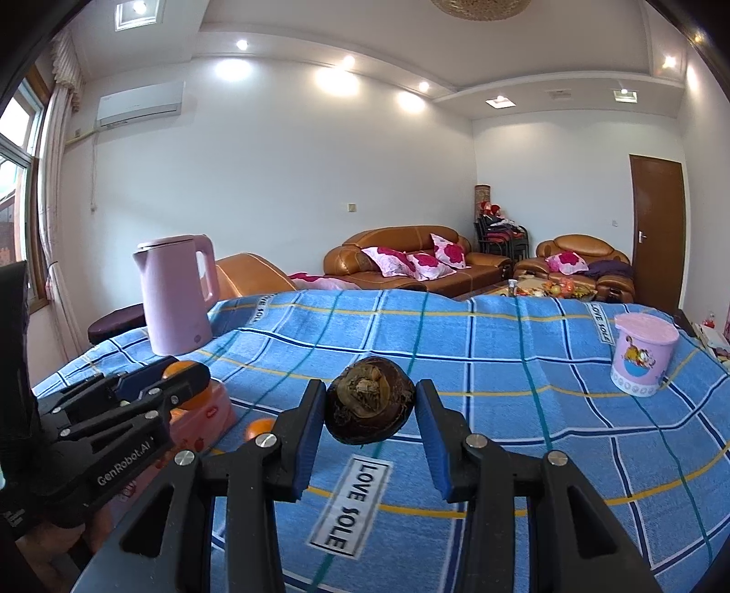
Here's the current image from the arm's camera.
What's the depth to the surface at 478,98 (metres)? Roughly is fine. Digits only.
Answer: 2.8
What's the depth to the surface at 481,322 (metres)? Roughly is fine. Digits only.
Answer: 0.4
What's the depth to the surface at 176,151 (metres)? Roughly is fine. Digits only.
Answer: 1.6
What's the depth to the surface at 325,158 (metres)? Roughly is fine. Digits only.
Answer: 2.5
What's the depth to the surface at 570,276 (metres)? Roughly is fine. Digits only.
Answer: 2.4
